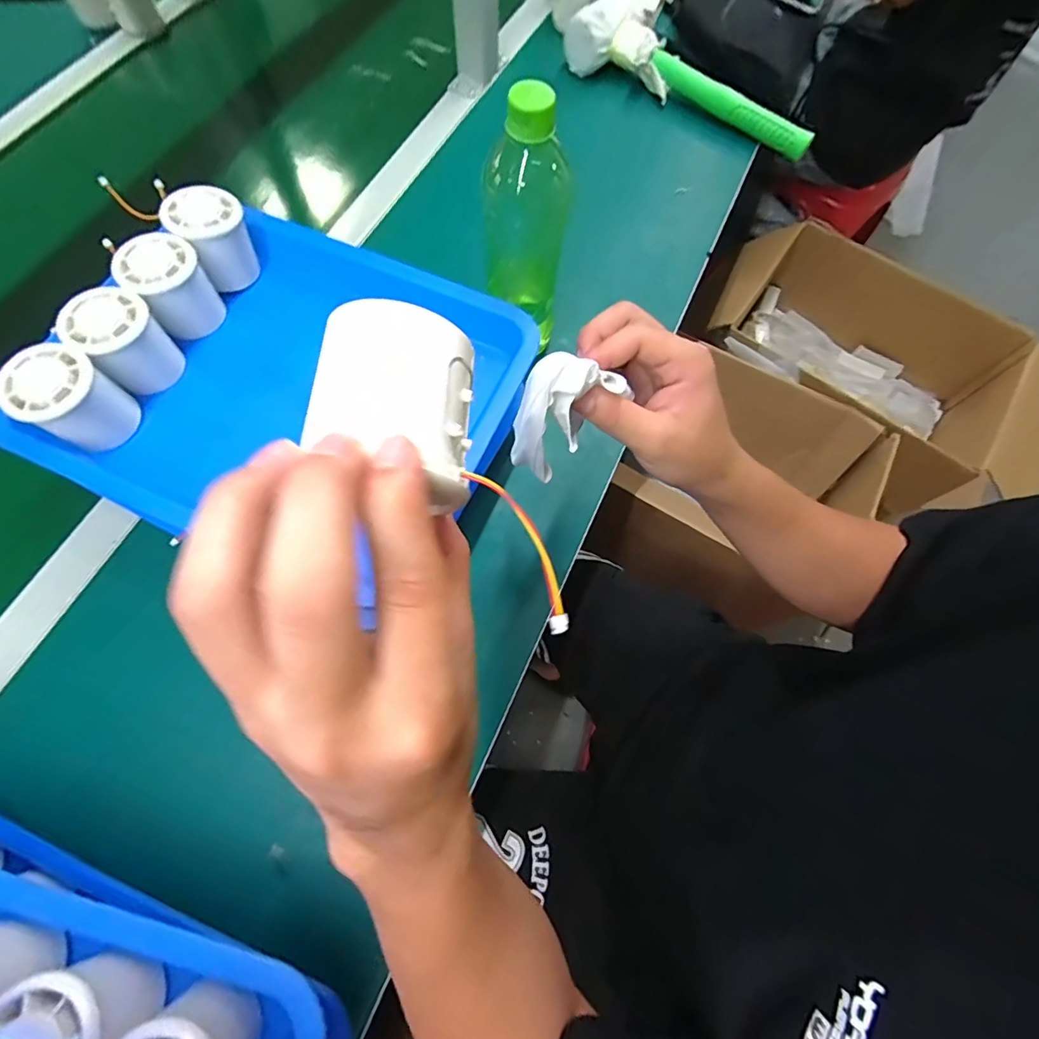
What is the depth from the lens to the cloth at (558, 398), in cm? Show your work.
Edges: (608, 370), (513, 466)
True span across the view ~ 7.6 cm
Apparent span = sqrt((608 - 513)**2 + (466 - 370)**2) = 135 px
Focal length ~ 490 px
Distance = focal length * true span / apparent span = 490 * 7.6 / 135 = 27.6 cm
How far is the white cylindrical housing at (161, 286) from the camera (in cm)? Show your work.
Edges: (128, 240), (218, 328)
True span across the view ~ 10.0 cm
Apparent span = sqrt((218 - 128)**2 + (328 - 240)**2) = 126 px
Distance = focal length * true span / apparent span = 490 * 10.0 / 126 = 38.9 cm
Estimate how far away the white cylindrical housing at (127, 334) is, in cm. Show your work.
Edges: (71, 299), (178, 380)
True span across the view ~ 10.1 cm
Apparent span = sqrt((178 - 71)**2 + (380 - 299)**2) = 134 px
Distance = focal length * true span / apparent span = 490 * 10.1 / 134 = 36.9 cm
